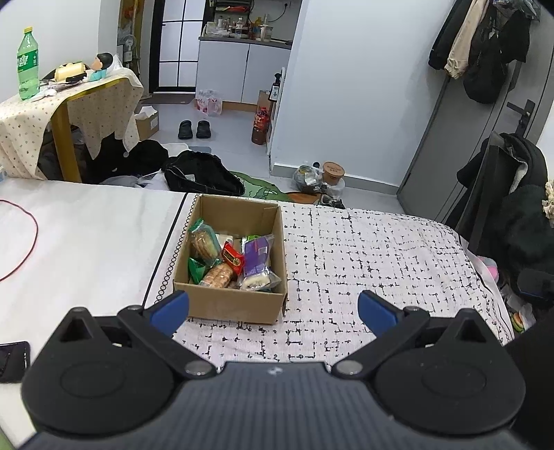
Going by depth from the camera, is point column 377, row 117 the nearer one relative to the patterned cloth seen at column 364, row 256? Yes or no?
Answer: no
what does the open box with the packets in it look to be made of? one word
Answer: Cardboard
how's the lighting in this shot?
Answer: bright and fairly even
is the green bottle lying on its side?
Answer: No, the green bottle is standing upright.
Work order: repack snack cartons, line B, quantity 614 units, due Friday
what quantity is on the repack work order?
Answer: 614 units
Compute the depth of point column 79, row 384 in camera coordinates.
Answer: Looking through the camera, point column 79, row 384 is about 1.6 inches away.
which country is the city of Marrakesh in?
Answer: Marrakesh is in Morocco.
